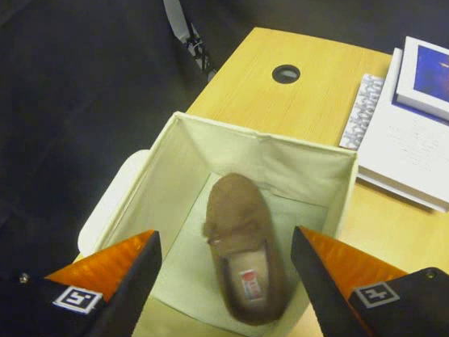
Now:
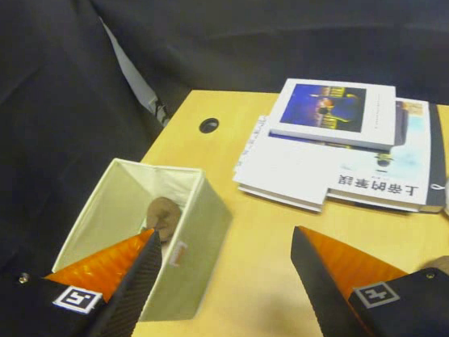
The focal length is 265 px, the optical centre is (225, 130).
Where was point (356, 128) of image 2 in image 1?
out of view
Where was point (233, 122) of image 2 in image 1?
[320, 75]
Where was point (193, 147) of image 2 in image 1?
[267, 100]
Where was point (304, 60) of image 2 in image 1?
[410, 20]
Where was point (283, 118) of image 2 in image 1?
[417, 85]
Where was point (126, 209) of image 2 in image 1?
[179, 192]
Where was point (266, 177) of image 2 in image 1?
[400, 163]
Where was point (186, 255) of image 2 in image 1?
hidden
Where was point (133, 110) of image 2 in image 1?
[168, 44]
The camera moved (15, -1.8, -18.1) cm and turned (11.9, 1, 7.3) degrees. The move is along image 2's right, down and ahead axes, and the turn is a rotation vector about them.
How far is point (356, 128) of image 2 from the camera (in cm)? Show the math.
Match in image 1: out of view, so can't triangulate
Depth by eye ≈ 42.6 cm
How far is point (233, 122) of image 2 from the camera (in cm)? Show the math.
Match in image 1: (320, 75)
Lens distortion: too large to triangulate
Depth by eye ≈ 69.0 cm
